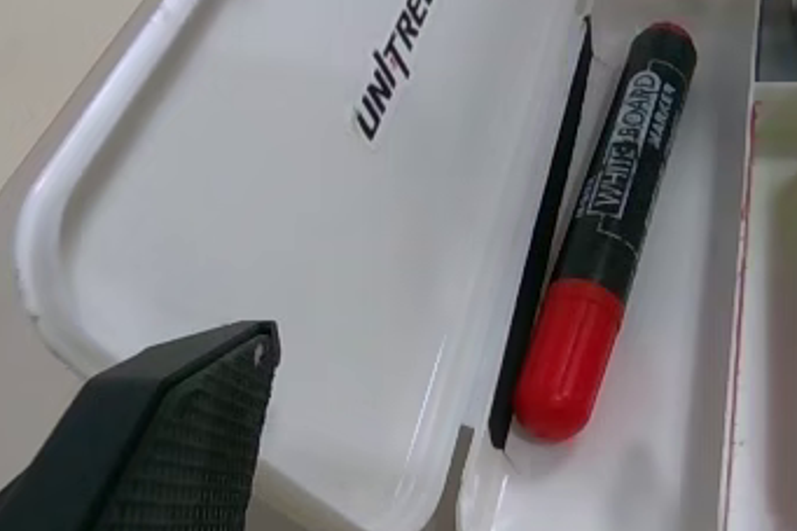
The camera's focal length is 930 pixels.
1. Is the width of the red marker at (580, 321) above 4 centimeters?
no
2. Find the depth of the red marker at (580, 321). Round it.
The red marker at (580, 321) sits 20 centimeters from the camera.
